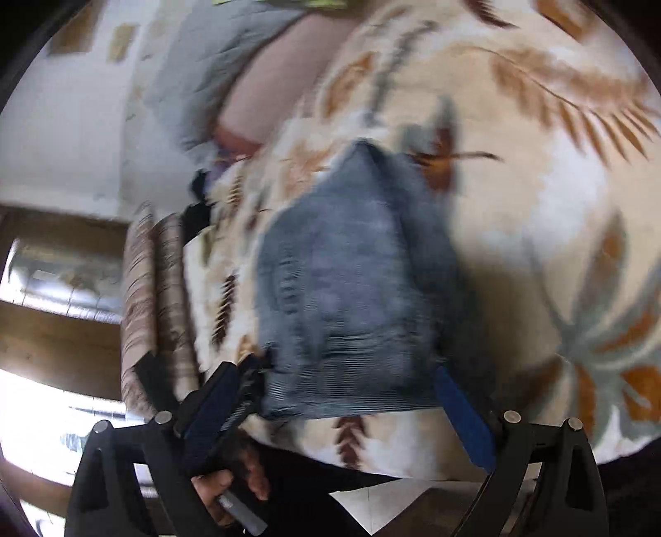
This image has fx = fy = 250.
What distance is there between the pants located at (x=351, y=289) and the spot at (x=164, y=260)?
Looks like 0.754 m.
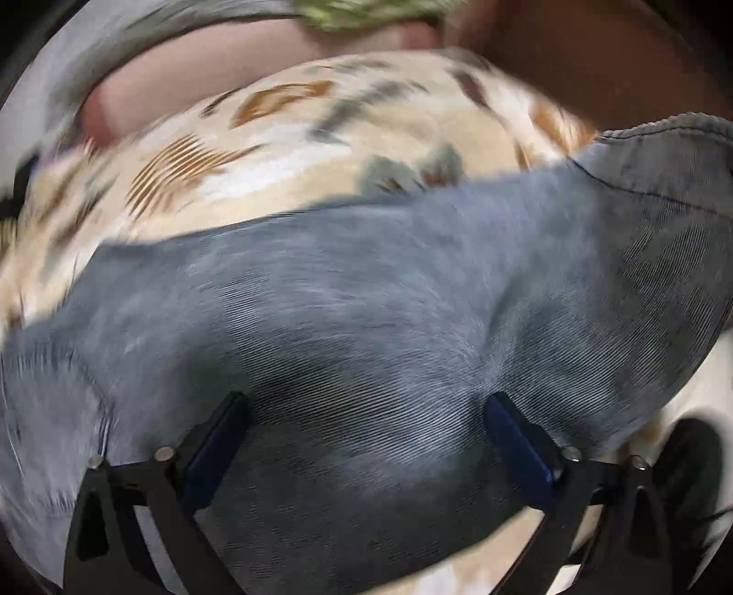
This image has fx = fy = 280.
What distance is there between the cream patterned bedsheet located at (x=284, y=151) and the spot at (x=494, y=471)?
Looks like 0.257 m.
